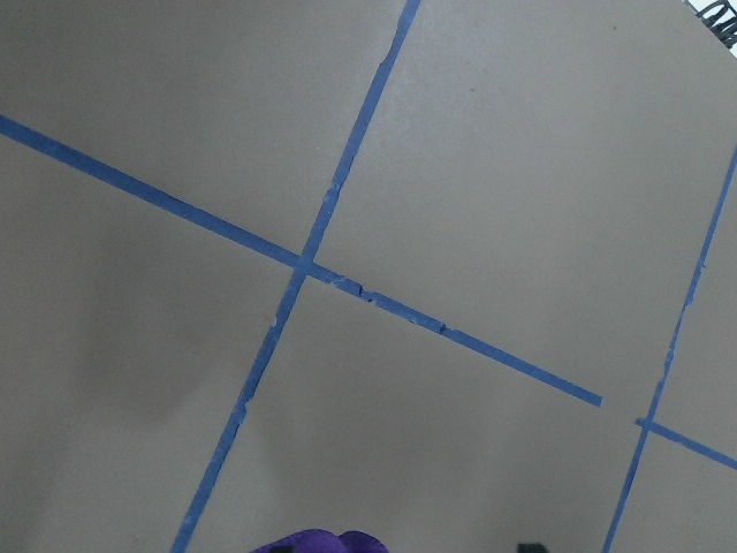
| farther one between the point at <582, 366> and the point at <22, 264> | the point at <582, 366> |
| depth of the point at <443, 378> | 43 cm |
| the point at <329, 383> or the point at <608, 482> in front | the point at <329, 383> |
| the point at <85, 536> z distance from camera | 33 cm |
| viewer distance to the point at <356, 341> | 40 cm |
